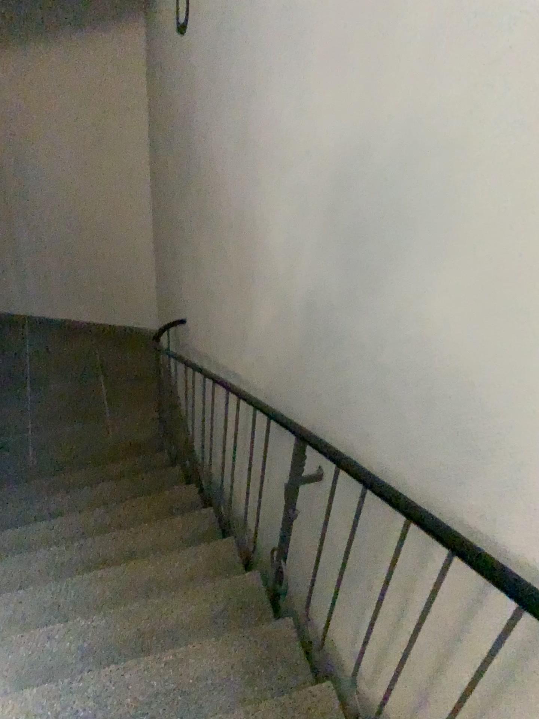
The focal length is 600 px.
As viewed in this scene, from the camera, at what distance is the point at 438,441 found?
131cm

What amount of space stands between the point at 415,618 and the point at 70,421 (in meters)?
3.84

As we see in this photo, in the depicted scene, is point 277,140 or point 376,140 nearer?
point 376,140

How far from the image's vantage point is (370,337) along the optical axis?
5.13ft

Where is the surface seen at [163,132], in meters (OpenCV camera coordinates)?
(-0.77, -1.60, 4.34)

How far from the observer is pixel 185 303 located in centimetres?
411

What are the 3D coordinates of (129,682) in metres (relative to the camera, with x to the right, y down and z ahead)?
(-0.45, 1.08, 1.95)

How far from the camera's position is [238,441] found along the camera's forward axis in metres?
3.08

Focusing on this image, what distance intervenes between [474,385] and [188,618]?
163cm

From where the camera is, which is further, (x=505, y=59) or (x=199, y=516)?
(x=199, y=516)

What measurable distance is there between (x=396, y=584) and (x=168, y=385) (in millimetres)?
2676

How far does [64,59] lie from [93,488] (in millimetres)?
3073

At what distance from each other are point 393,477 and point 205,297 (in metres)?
2.11

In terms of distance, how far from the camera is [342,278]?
66.3 inches

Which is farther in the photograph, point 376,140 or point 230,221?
point 230,221

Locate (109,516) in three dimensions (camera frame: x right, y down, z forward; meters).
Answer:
(-0.86, 0.90, 3.25)

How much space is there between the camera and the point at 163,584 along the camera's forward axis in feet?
8.30

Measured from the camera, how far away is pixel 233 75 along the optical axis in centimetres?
242

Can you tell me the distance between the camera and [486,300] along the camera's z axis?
43.4 inches

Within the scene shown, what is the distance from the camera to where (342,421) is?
71.1 inches

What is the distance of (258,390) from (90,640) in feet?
3.84

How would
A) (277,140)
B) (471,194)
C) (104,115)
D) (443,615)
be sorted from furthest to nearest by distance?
(104,115) > (277,140) > (443,615) > (471,194)

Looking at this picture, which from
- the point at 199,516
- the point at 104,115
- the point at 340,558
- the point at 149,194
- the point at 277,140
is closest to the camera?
the point at 340,558
